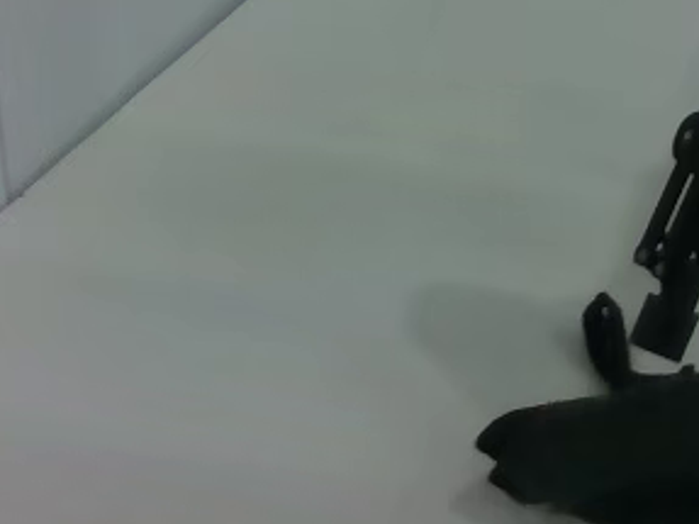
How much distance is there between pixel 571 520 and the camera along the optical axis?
0.52 meters

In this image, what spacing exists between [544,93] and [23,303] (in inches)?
12.66

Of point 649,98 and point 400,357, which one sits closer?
point 400,357

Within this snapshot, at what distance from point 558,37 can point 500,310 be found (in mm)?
291

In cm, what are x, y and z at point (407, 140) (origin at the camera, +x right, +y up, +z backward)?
(3.0, 6.3, -75.7)

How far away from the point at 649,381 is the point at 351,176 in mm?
212

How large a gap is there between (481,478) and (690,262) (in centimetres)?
11.2

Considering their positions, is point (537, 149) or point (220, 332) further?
point (537, 149)

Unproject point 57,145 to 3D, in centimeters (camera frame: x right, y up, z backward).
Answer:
(-14.3, 5.8, -72.7)

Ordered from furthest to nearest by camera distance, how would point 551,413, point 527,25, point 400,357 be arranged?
1. point 527,25
2. point 400,357
3. point 551,413

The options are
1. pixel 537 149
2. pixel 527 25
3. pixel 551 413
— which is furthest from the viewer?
pixel 527 25

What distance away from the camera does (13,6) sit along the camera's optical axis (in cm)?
66.4

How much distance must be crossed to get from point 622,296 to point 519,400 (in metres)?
0.09

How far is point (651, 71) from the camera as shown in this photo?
2.727 ft

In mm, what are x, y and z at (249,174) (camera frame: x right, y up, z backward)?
(-49, 43, -723)

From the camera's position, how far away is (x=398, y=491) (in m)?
0.53

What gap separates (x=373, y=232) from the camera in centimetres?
67.9

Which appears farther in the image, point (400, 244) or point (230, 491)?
point (400, 244)

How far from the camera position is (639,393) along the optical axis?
0.52 meters

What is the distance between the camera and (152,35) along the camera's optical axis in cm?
79.9

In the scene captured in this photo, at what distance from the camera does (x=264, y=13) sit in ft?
2.92

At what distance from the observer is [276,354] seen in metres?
0.60

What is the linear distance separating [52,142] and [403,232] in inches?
7.09
